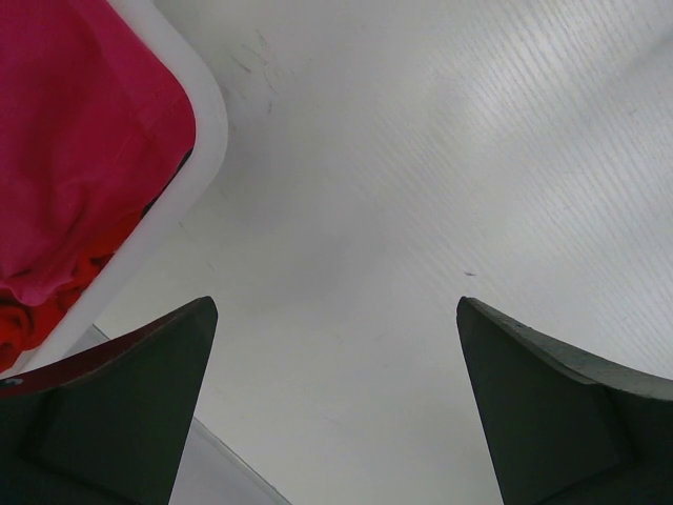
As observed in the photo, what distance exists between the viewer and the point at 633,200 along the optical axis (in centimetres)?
25.0

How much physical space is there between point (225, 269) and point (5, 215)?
14.9cm

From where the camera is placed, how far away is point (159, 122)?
0.576ft

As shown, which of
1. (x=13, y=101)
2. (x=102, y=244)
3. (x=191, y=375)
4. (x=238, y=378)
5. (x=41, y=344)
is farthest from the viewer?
(x=238, y=378)

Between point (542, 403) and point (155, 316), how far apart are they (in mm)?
330

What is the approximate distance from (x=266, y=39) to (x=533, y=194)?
19.0 centimetres

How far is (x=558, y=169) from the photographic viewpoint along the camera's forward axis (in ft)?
0.820

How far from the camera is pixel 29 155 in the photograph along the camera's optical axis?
0.185m

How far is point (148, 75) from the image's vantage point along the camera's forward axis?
0.545 feet

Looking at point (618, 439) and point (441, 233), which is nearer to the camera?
point (618, 439)

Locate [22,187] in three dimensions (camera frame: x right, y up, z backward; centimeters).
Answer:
(-14.7, 3.3, -18.9)

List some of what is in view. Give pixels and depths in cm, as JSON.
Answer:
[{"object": "pink t-shirt", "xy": [84, 137], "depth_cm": 19.6}]

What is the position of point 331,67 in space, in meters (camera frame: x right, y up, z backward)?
(-0.005, 0.115, -0.248)

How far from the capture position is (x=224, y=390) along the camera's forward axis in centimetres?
37.3

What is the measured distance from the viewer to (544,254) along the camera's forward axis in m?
0.273

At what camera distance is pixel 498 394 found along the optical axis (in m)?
0.113

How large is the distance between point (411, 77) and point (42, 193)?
20.7 centimetres

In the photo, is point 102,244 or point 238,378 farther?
point 238,378
